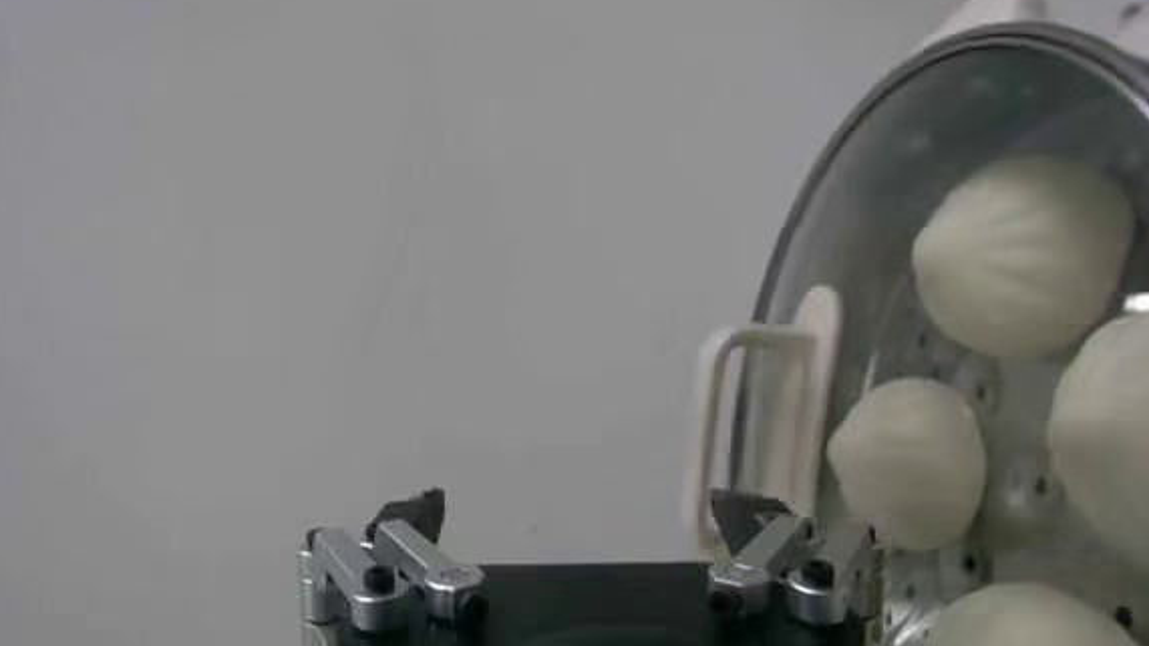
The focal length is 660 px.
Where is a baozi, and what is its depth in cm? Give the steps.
Pixel: (1023, 240)
Opposite edges: (988, 352), (1048, 160)
Apparent size = √((1048 − 988)² + (352 − 160)²) = 201 px
True size ≈ 7.3 cm
Depth = focal length × true size ÷ apparent size = 660 × 7.3 ÷ 201 = 24.0 cm
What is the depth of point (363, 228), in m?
0.547
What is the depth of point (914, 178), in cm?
30.7
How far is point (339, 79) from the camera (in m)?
0.555
